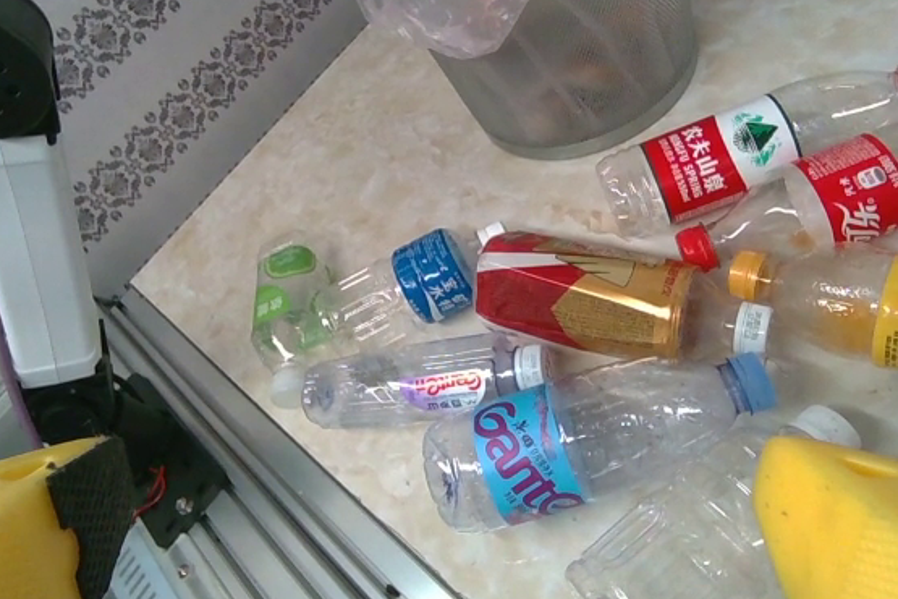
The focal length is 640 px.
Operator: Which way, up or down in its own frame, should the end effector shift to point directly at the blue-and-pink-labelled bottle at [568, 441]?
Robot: Move down.
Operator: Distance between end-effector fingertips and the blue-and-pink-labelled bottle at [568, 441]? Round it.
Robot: It measures 27 cm.
